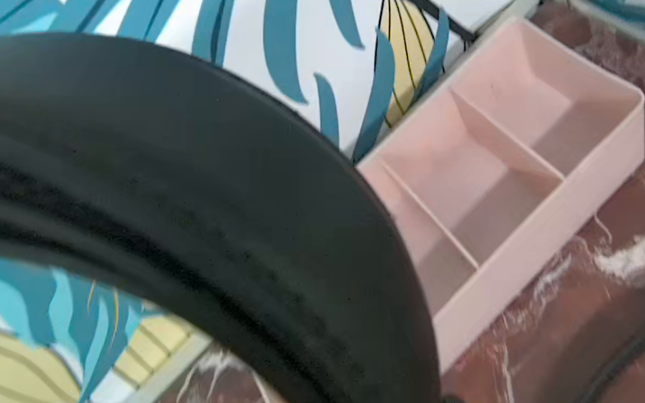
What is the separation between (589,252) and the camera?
1.206 feet

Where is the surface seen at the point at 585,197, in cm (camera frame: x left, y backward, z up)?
(-17.3, -34.9, 0.3)

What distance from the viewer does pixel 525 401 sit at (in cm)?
35.4

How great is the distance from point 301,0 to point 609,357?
30.2cm

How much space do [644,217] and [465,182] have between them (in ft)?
0.424

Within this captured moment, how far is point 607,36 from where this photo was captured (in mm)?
422

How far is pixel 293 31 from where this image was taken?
40.8 centimetres

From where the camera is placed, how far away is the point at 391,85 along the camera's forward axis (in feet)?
1.600

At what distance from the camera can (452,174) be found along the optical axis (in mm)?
435

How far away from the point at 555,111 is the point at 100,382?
418mm

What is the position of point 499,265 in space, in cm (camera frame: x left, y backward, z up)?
(-10.9, -33.6, -3.5)

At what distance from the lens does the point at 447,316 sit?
1.100 ft

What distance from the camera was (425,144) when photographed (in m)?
0.419

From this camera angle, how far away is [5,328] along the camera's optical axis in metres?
0.429

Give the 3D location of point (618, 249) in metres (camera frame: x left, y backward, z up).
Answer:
(-0.198, -0.359, -0.029)
